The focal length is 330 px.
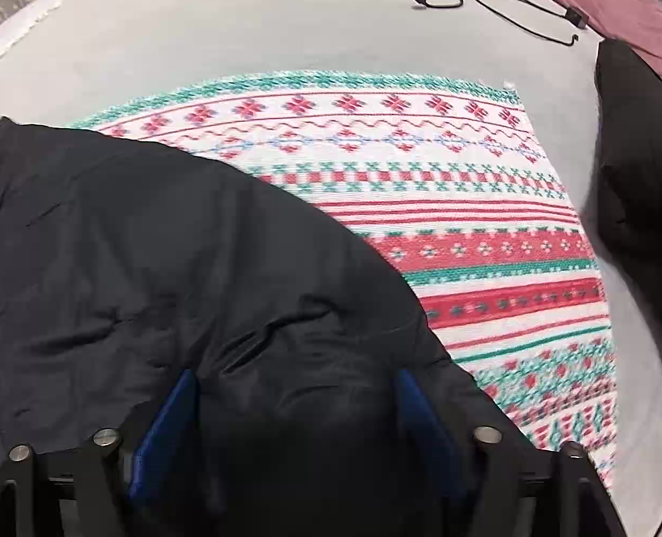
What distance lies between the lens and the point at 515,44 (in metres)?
0.229

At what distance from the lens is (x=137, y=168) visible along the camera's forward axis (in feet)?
0.409

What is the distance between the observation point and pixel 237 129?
144 millimetres

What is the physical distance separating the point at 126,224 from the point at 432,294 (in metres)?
0.122

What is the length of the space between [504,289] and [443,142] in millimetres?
78

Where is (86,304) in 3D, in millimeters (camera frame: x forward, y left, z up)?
(100, 92, -13)

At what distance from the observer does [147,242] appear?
11.1cm

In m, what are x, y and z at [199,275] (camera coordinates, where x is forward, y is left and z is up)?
(0.109, 0.046, -0.002)

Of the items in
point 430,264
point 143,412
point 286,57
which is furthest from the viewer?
point 286,57

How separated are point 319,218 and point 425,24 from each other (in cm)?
23.3

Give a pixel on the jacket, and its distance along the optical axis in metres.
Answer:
(108, 256), 0.108 metres

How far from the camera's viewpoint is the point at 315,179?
0.438ft

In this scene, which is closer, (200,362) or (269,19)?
(200,362)

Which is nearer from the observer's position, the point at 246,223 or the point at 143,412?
the point at 143,412

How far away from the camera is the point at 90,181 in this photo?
0.121 m

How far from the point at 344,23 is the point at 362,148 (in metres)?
0.149

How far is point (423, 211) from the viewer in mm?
132

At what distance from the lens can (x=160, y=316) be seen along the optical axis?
104 millimetres
